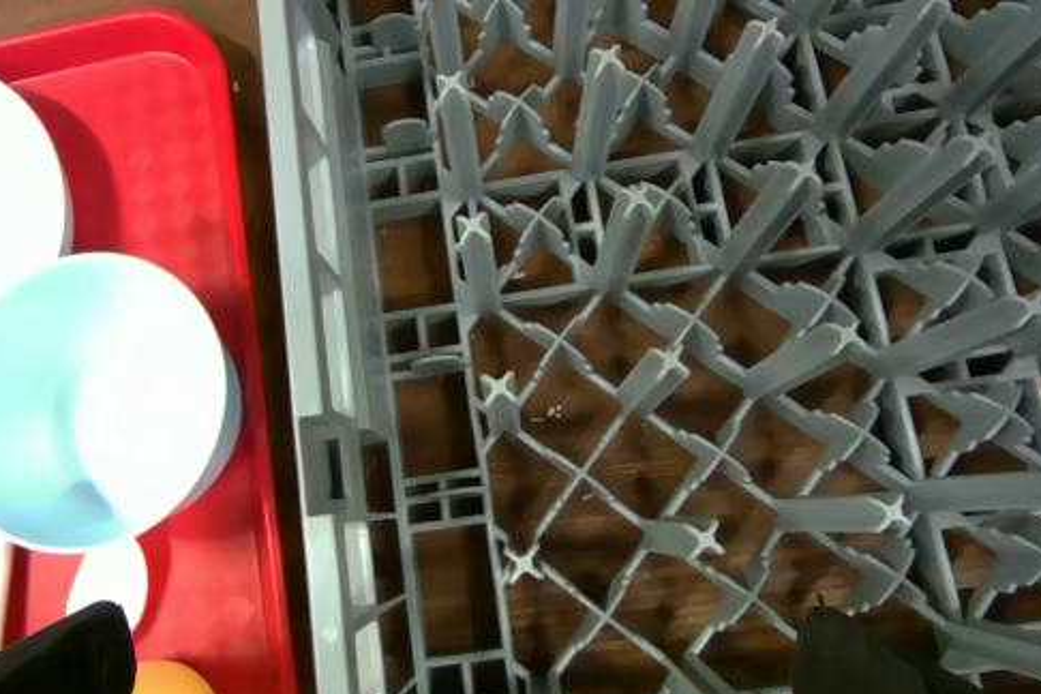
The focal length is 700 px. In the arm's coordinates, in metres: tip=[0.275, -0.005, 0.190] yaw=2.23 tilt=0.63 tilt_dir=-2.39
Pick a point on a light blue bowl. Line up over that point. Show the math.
Light blue bowl: at (91, 414)
Spot straight below the gripper: (497, 563)
Error right in the picture ≈ -0.184 m
Error up in the picture ≈ 0.063 m
Picture right, in the arm's axes = (cos(yaw), sin(yaw)) = (cos(2.23), sin(2.23)) = (-0.612, 0.790)
Picture up, in the arm's axes = (-sin(yaw), cos(yaw)) = (-0.790, -0.612)
Move = error right * picture right + error up * picture up = -0.184 * (-0.612, 0.790) + 0.063 * (-0.790, -0.612) = (0.063, -0.184) m
New position = tip + move = (0.275, -0.005) + (0.063, -0.184) = (0.338, -0.189) m
Length of the move = sqrt(0.063^2 + (-0.184)^2) = 0.194 m
Lined up before moving (within 0.02 m)? 0.194 >= 0.02, so no
